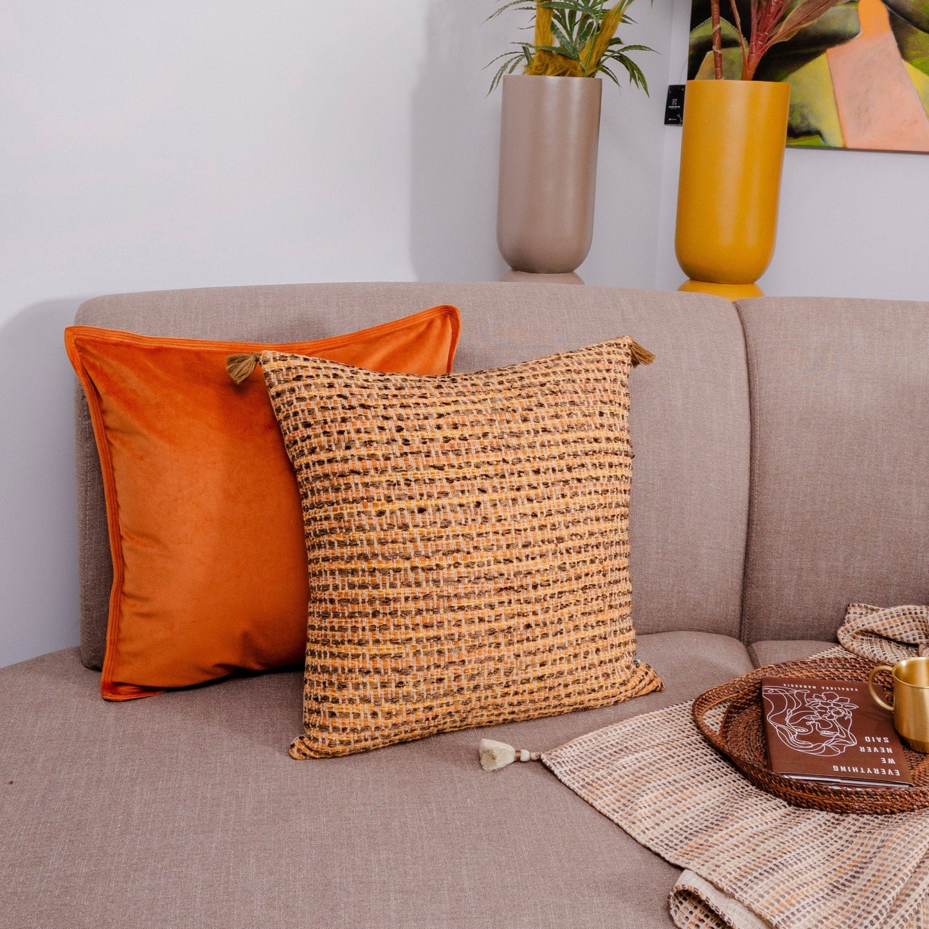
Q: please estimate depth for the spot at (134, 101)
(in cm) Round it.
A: 214
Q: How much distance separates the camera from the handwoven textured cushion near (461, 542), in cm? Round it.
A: 166
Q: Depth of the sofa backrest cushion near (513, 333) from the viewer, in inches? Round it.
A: 78
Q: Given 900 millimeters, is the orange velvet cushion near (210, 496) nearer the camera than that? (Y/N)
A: N
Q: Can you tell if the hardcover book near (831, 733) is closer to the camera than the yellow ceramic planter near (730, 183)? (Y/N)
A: Y
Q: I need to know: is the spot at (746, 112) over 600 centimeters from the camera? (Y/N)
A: N
